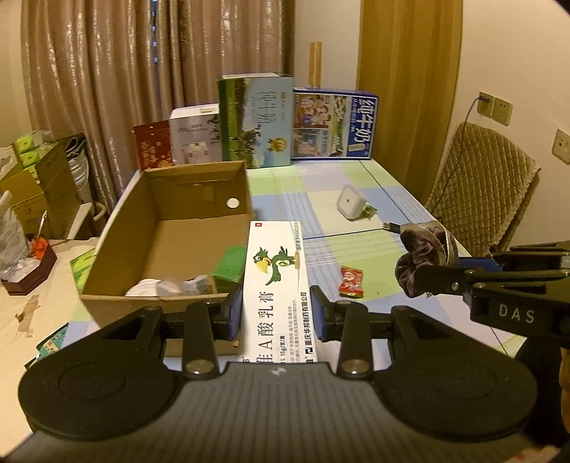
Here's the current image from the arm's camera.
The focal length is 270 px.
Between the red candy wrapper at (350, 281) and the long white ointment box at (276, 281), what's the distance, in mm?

305 mm

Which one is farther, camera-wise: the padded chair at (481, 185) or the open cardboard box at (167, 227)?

the padded chair

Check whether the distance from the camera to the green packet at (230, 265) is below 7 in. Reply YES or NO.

NO

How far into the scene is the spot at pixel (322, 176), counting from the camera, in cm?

75.7 cm

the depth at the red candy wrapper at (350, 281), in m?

0.423 m

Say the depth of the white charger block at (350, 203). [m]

0.584 m

